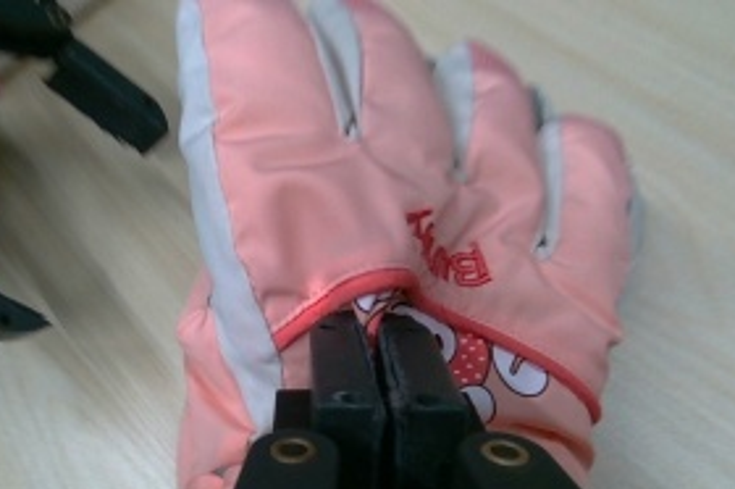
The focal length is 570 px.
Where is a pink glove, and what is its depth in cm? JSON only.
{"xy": [400, 193], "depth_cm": 11.0}
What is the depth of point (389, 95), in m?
0.12
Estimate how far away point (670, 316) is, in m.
0.16
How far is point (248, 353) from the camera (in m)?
0.11
